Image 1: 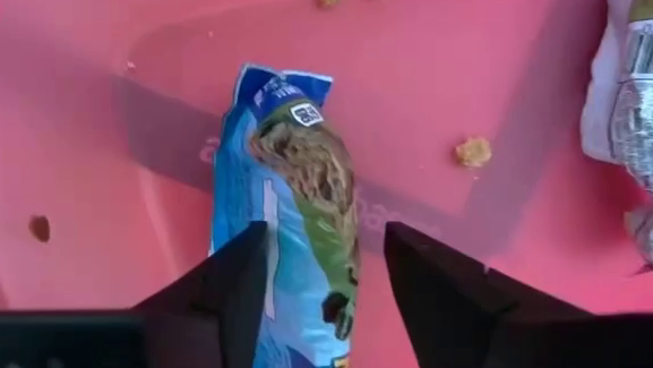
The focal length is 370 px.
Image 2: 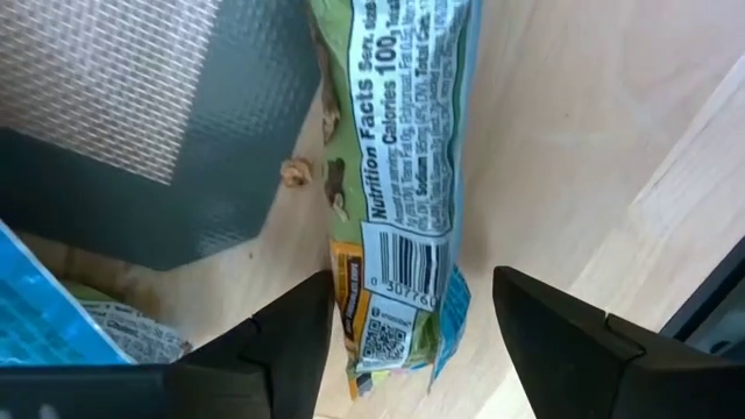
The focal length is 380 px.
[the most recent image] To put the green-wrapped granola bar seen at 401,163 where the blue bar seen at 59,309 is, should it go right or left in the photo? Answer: Left
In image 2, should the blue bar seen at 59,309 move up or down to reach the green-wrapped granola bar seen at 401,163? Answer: Up
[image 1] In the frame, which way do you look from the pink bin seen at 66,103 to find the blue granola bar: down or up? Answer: Down
